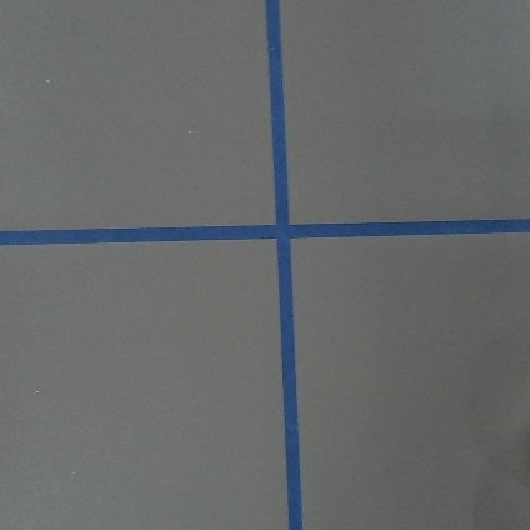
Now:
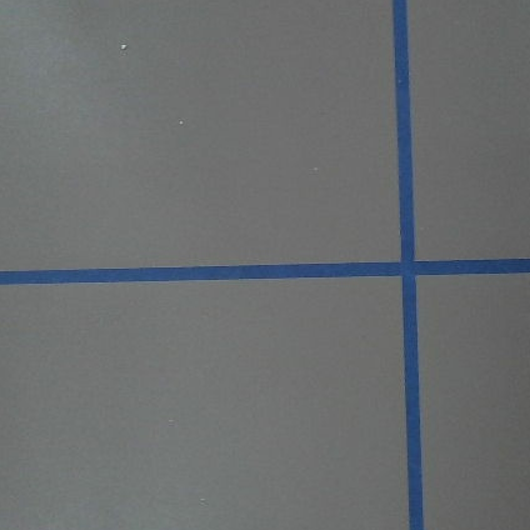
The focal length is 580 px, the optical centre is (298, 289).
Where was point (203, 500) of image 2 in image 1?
[73, 474]
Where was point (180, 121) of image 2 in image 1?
[47, 79]
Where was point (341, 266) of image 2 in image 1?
[217, 230]
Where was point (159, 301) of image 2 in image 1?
[24, 266]
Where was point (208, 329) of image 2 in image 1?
[77, 295]
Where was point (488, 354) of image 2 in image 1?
[360, 314]
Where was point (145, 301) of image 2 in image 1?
[9, 266]
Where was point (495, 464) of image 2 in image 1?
[368, 421]
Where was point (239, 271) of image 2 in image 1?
[111, 235]
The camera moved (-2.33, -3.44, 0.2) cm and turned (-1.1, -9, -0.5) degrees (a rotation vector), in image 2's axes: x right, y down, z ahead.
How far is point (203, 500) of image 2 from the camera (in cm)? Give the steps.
In image 1: (73, 474)
Lens distortion: small
Corrected for the turn = (73, 474) rotated by (1.1, 9, 0.5) degrees = (172, 452)
Parallax in y = 452 - 500 = -48 px
Pixels from centre = 452 - 289 = 163 px
Depth = (focal length * move down - pixels from centre * move ahead) / parallax = (580 * (-3.44) - 163 * 0.2) / (-48) = (-1995.2 - 32.6) / (-48) = -2027.8 / (-48) = 42.2 cm
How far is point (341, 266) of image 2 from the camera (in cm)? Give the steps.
In image 1: (217, 230)
Lens distortion: small
Corrected for the turn = (217, 230) rotated by (1.1, 9, 0.5) degrees = (309, 219)
Parallax in y = 219 - 266 = -47 px
Pixels from centre = 219 - 289 = -70 px
Depth = (focal length * move down - pixels from centre * move ahead) / parallax = (580 * (-3.44) - (-70) * 0.2) / (-47) = (-1995.2 - (-14)) / (-47) = -1981.2 / (-47) = 42.2 cm
